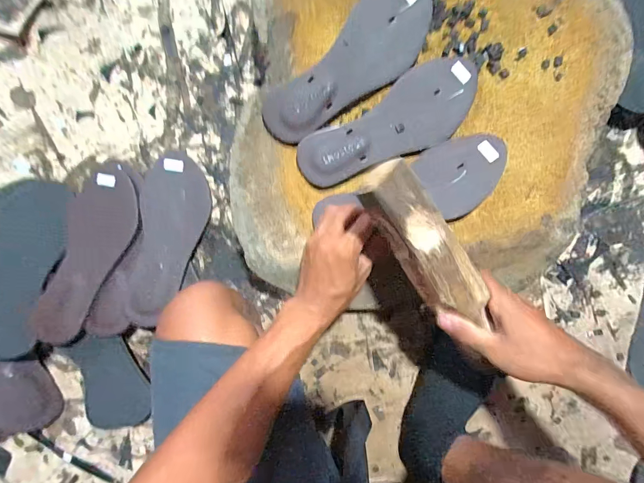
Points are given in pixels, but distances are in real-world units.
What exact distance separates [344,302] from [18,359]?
1.589 ft

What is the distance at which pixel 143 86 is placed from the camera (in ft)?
1.80

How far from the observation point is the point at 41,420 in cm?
54.6

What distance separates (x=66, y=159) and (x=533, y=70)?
66.5cm

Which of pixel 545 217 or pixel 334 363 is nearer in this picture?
pixel 545 217

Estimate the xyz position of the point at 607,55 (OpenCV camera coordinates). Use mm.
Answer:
(344, -223, 392)

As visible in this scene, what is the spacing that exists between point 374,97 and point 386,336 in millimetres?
329

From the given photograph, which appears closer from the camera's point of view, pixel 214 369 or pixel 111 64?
pixel 214 369

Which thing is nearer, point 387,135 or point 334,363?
point 387,135

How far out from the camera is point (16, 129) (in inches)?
21.98

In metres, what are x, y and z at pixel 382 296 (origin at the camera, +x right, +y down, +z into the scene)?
(0.092, 0.082, 0.498)

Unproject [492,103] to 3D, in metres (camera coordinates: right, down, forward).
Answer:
(0.220, -0.176, 0.429)

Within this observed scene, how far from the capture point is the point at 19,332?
50.3 centimetres

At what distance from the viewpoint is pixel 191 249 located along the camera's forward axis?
518mm

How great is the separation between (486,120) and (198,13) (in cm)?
43.7

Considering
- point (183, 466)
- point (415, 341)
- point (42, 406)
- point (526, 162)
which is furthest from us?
point (42, 406)

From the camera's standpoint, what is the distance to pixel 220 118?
535 mm

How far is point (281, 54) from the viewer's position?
1.420 feet

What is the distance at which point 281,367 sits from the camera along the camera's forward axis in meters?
0.33

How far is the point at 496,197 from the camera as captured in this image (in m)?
0.41

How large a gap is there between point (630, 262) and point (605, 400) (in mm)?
309

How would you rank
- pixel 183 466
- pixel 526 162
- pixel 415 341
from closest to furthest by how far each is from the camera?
pixel 183 466, pixel 526 162, pixel 415 341

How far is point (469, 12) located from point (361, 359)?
18.87 inches
